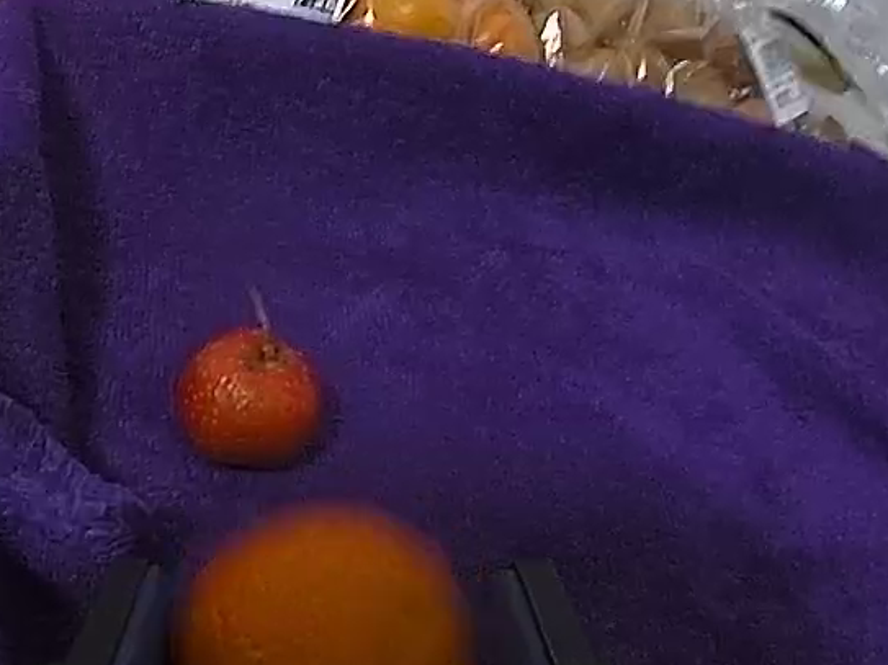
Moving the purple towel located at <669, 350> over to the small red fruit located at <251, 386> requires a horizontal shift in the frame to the left.
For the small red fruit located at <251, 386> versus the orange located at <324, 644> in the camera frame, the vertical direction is up.
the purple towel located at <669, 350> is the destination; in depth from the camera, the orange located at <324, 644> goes farther
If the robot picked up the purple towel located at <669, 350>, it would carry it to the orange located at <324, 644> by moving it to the left in the frame.
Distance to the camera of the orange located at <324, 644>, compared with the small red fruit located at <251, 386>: closer.
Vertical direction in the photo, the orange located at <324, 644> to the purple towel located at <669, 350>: up.
